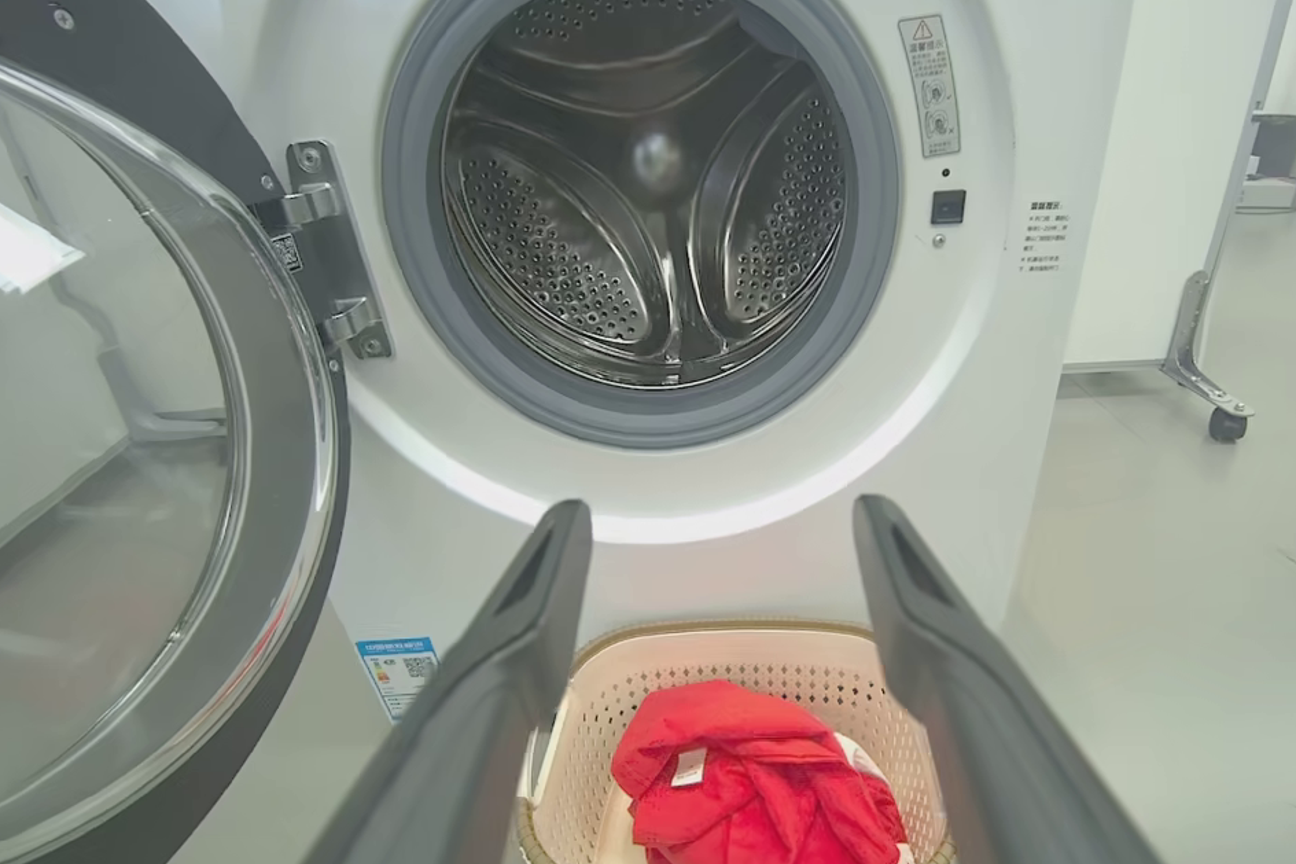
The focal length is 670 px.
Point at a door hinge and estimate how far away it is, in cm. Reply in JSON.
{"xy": [304, 217], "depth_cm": 40.1}
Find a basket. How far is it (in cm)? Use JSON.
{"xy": [798, 661], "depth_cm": 55.9}
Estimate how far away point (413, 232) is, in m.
0.440
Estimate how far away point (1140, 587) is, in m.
0.853
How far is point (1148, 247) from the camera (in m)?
1.050
